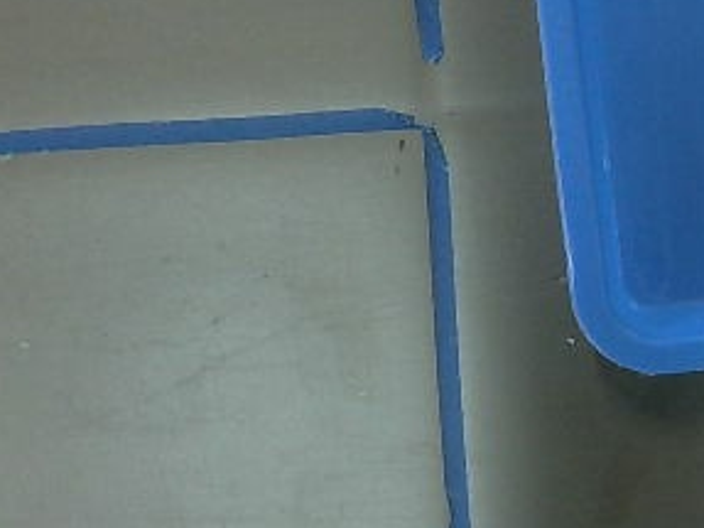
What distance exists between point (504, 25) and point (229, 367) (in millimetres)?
194

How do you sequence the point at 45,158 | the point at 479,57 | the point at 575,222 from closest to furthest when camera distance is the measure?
the point at 575,222 < the point at 479,57 < the point at 45,158

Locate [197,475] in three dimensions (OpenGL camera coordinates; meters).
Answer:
(-0.068, -0.095, -0.526)

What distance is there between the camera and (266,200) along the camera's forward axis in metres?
0.51

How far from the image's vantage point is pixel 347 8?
49.5cm

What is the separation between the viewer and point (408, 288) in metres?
0.50

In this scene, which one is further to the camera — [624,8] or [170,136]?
[170,136]

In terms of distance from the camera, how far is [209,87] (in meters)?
0.51

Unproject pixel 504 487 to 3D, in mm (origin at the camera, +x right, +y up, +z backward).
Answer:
(68, -101, -507)

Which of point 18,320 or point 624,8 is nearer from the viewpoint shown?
point 624,8

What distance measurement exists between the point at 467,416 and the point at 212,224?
0.14 meters

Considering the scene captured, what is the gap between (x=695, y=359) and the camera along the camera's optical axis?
45.9cm

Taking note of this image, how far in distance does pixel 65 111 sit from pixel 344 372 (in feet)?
0.55

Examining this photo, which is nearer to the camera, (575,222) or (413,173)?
(575,222)

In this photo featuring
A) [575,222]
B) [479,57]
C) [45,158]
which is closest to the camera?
[575,222]

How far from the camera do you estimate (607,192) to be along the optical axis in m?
0.48

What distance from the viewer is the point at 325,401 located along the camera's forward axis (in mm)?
515

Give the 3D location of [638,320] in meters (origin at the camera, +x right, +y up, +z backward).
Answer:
(0.123, -0.024, -0.476)

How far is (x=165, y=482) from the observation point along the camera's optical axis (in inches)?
20.80

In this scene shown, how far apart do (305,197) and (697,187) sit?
0.565 ft

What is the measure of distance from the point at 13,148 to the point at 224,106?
0.10 m

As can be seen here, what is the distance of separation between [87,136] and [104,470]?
14.9cm

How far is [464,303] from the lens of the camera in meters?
0.50
